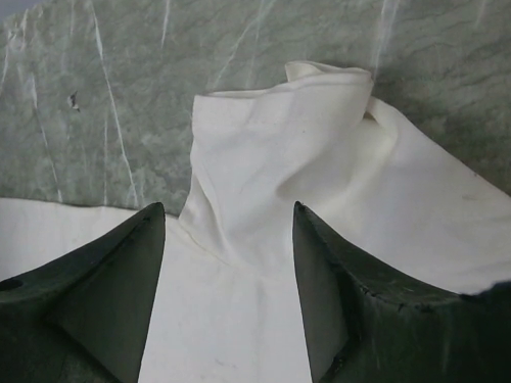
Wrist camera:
Is the white cloth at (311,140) right of the gripper or left of it?
right
